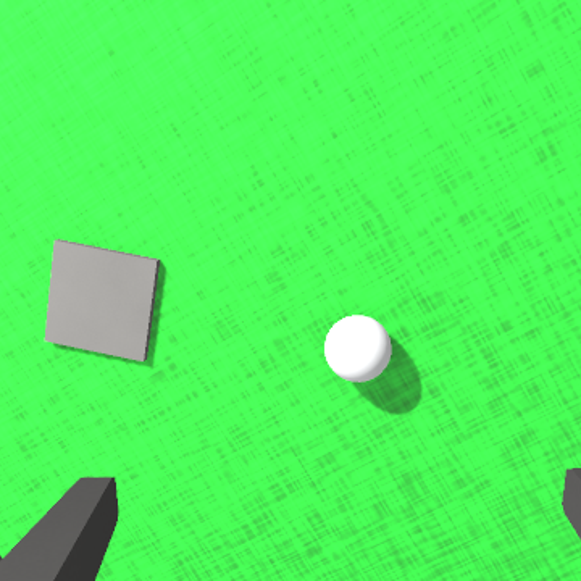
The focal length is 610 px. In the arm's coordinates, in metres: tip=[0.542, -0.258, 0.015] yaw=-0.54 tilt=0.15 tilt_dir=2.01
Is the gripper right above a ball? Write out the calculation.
Ball: at (357, 349)
Spot straight below the gripper: (355, 341)
Gap right in the picture ≈ 0.001 m
Gap up in the picture ≈ -0.003 m
Picture right, in the arm's axes = (cos(yaw), sin(yaw)) = (cos(-0.54), sin(-0.54)) = (0.858, -0.514)
Picture up, in the arm's axes = (-sin(yaw), cos(yaw)) = (0.514, 0.858)
Move = gap right · picture right + gap up · picture up = 0.001 · (0.858, -0.514) + (-0.003) · (0.514, 0.858) = (-0.001, -0.003) m
Target = tip + move = (0.542, -0.258) + (-0.001, -0.003) = (0.541, -0.261) m
Length of the move = √((-0.001)² + (-0.003)²) = 0.003 m
Lined up (within 0.02 m)? 0.003 < 0.02, so yes
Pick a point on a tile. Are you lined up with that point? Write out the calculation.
Tile: at (100, 299)
Spot straight below the gripper: (355, 341)
Gap right in the picture ≈ -0.109 m
Gap up in the picture ≈ 0.011 m
Picture right, in the arm's axes = (cos(yaw), sin(yaw)) = (cos(-0.54), sin(-0.54)) = (0.858, -0.514)
Picture up, in the arm's axes = (-sin(yaw), cos(yaw)) = (0.514, 0.858)
Move = gap right · picture right + gap up · picture up = -0.109 · (0.858, -0.514) + 0.011 · (0.514, 0.858) = (-0.088, 0.065) m
Target = tip + move = (0.542, -0.258) + (-0.088, 0.065) = (0.454, -0.193) m
Length of the move = √((-0.088)² + 0.065²) = 0.109 m
Lined up (within 0.02 m)? 0.109 ≥ 0.02, so no
